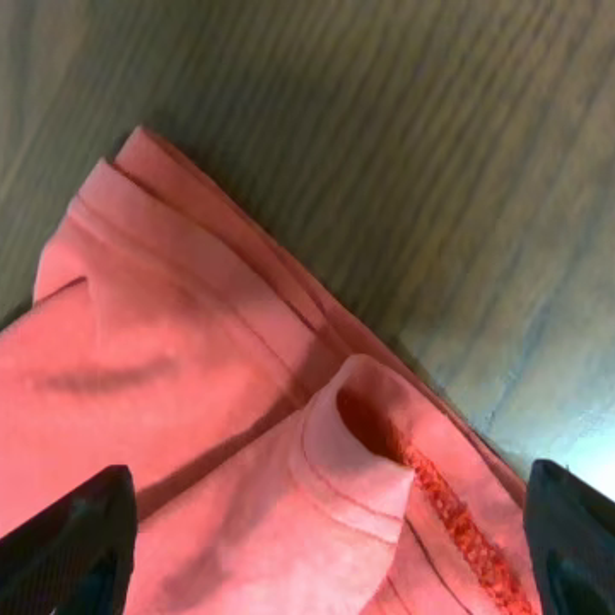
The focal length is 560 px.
Operator: how much do we shift the wrist sideways to center the fingers on the T-shirt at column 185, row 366
(Unit: cm)
Robot: 4.2 cm left.
Operator: Along the line the hand is pointing, how far ahead of the fingertips does the T-shirt lie (cm)?
Robot: 7.0 cm.
